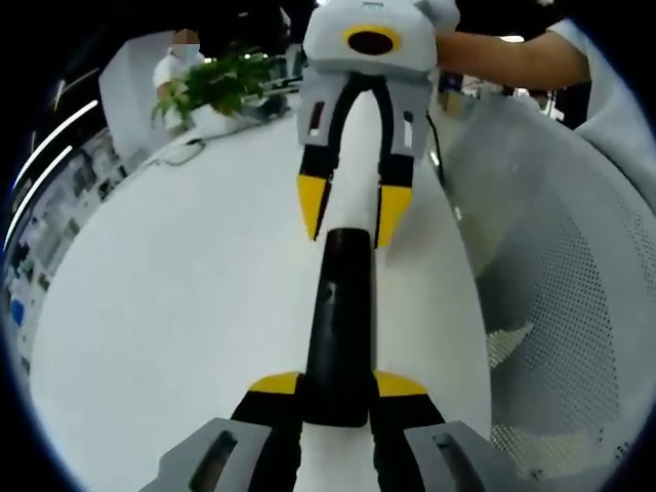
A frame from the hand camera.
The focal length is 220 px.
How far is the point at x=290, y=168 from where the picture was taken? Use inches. Somewhere near 11.9 in.
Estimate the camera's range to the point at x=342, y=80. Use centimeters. I'd estimate 10.4 cm.
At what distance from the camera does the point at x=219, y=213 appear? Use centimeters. The depth is 24.3 cm.
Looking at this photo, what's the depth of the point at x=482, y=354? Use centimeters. The depth is 12.2 cm.
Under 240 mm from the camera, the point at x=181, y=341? Yes
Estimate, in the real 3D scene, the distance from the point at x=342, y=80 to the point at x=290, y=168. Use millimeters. Best guess: 214 mm.
